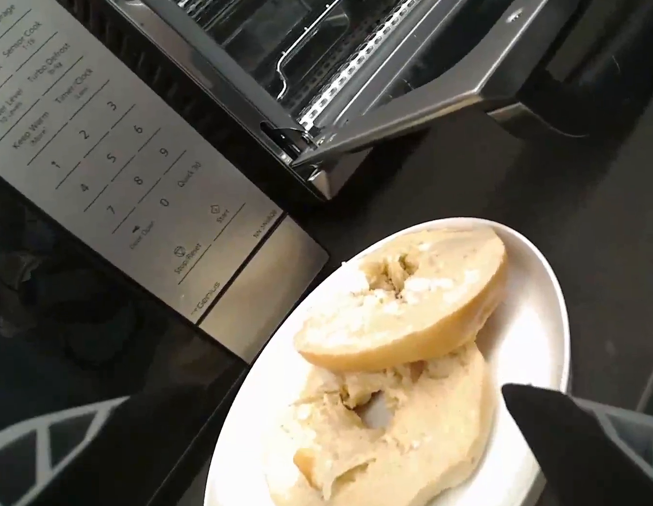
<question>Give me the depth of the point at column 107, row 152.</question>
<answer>approx. 24.1 centimeters</answer>
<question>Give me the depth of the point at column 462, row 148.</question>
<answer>approx. 29.9 centimeters</answer>
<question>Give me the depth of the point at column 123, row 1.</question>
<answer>approx. 27.3 centimeters</answer>
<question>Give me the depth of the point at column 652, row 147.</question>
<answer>approx. 18.3 centimeters</answer>
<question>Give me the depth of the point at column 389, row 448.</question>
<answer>approx. 15.9 centimeters</answer>
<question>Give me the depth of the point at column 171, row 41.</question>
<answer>approx. 28.6 centimeters</answer>
